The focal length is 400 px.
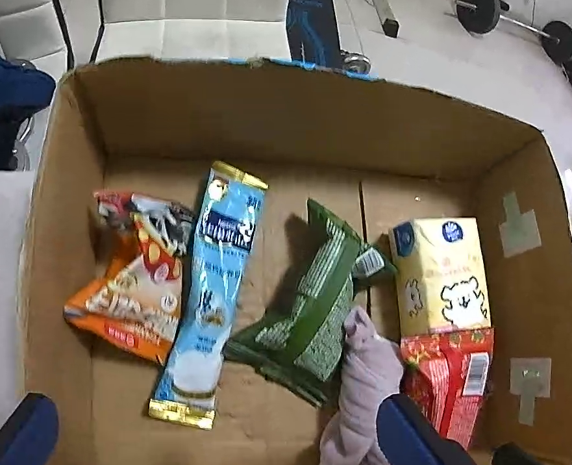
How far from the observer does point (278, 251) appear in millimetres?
263

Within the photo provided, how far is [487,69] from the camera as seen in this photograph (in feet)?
5.058

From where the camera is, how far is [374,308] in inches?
10.61

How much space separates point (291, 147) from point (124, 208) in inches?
4.58

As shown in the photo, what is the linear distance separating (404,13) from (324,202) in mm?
1633

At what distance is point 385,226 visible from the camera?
0.944 feet

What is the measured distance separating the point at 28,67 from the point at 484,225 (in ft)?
2.364

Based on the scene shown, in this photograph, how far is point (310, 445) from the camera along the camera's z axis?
9.14 inches

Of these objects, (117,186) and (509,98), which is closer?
(117,186)

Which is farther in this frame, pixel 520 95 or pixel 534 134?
pixel 520 95

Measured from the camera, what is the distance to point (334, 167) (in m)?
0.293

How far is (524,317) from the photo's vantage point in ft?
0.824

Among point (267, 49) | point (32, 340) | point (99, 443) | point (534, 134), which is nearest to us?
point (32, 340)

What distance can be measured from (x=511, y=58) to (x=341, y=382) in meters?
2.084

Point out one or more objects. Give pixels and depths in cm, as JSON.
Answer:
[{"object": "crumpled lilac cloth", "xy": [361, 397], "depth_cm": 21.6}, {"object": "open cardboard box", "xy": [530, 254], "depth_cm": 25.1}, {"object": "green packet", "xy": [310, 307], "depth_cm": 22.1}, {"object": "light blue sachet", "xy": [208, 293], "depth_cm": 22.3}, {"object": "yellow tissue pack", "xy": [442, 274], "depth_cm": 24.0}, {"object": "red packet", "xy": [452, 378], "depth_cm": 21.9}]

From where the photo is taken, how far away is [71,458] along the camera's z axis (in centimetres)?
15.4

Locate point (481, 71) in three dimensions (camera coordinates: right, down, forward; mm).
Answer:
(880, -714, 1513)

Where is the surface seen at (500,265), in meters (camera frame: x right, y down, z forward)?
(0.170, 0.020, 0.281)
